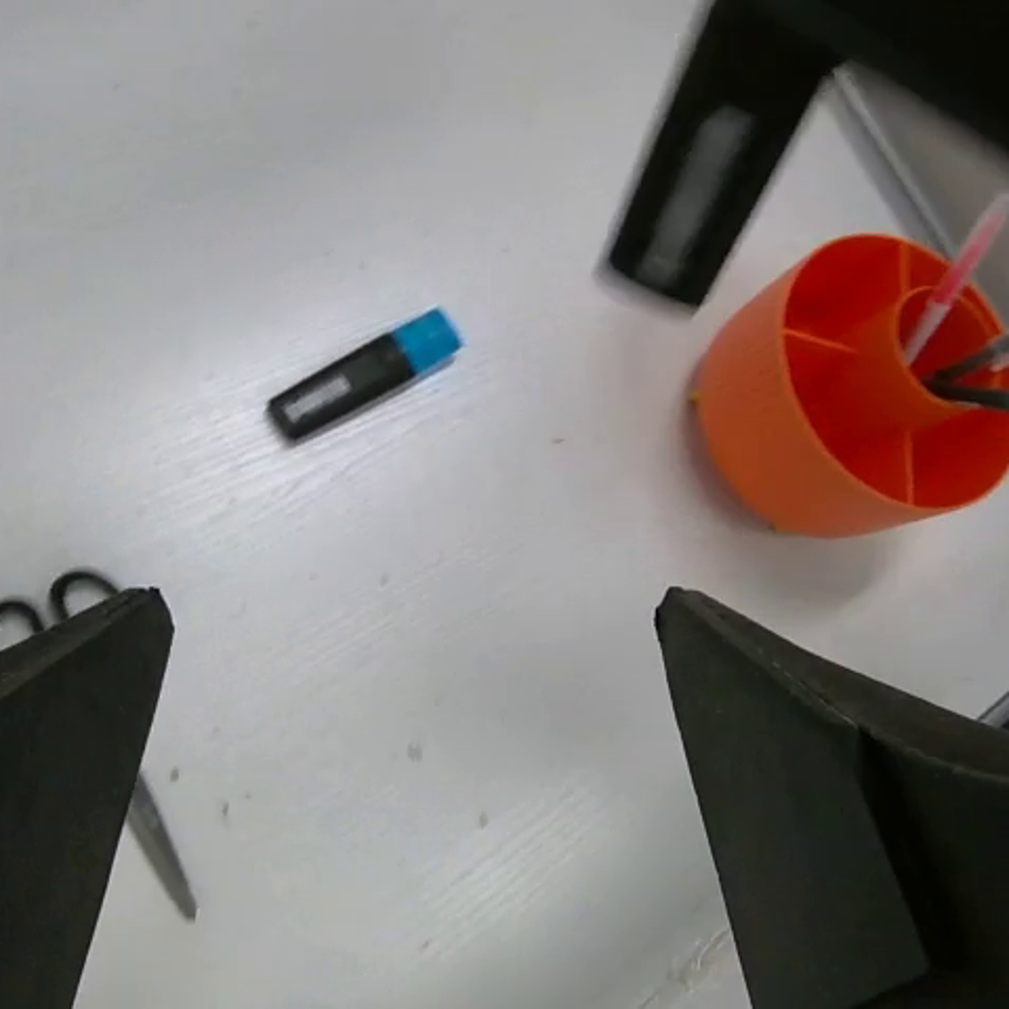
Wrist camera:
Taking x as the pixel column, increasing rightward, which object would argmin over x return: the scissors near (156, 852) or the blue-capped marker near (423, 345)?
the scissors
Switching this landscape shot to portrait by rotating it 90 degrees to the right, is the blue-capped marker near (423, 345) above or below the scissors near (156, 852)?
below
